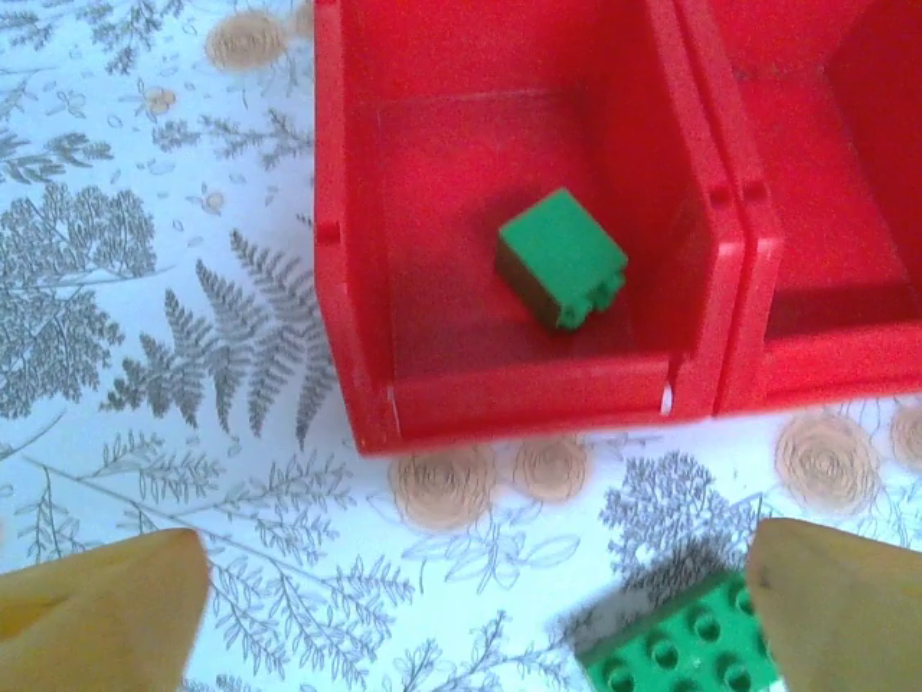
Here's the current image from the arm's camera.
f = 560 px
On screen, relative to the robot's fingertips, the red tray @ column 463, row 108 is higher.
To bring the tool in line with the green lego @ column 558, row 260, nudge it right.
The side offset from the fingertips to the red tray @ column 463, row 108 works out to 4 millimeters to the left.
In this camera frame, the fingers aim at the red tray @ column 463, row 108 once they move up.
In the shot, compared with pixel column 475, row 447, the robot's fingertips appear lower.
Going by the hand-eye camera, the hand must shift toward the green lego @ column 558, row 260 up.
